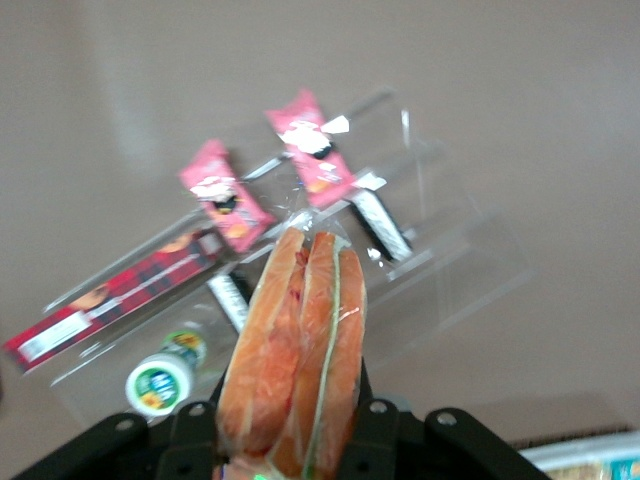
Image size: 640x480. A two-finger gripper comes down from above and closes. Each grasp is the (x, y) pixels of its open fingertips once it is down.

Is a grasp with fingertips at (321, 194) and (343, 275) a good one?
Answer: No

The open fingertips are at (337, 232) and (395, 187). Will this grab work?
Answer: Yes

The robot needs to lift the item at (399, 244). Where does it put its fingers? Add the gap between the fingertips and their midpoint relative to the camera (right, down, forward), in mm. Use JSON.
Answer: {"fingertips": [[354, 236], [395, 208]], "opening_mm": 52, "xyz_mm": [52, -18, 402]}

